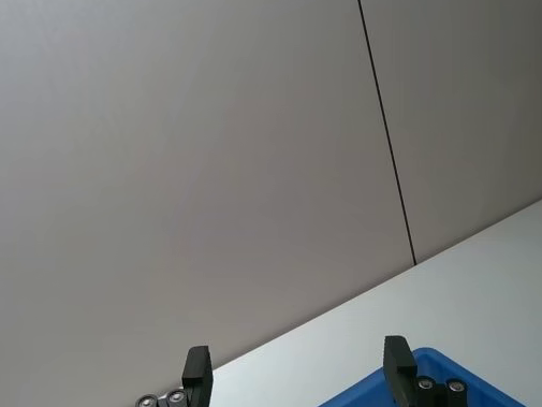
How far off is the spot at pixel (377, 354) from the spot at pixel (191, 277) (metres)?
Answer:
0.253
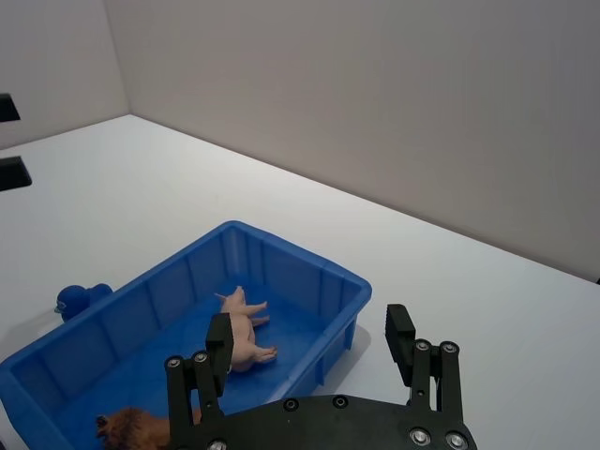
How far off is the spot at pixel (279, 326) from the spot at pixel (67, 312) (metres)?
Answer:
0.207
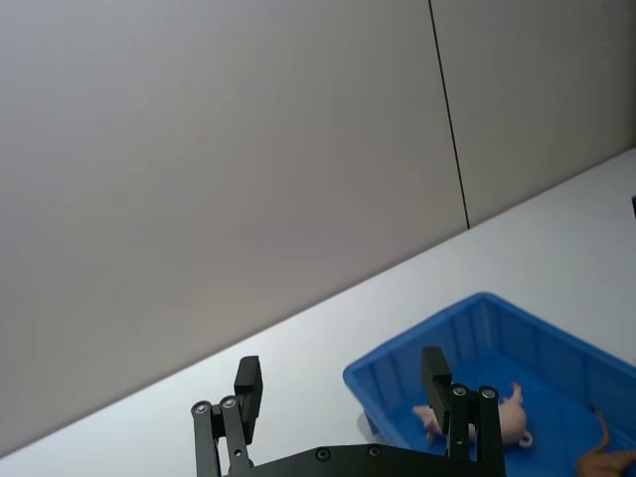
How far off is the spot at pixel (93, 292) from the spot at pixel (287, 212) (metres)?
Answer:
0.275
